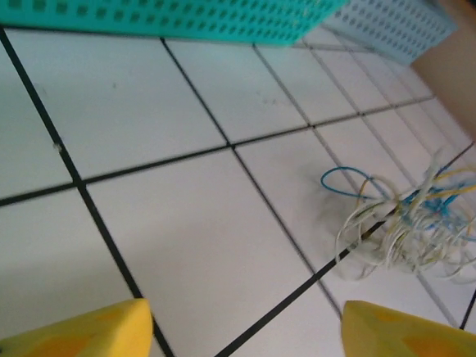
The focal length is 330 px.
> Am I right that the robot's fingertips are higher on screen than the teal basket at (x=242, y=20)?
No.
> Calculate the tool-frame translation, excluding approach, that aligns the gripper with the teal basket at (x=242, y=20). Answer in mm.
You'd move 1 millimeter left and 85 millimeters up.
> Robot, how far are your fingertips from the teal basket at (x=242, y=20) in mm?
231 millimeters from the fingertips.
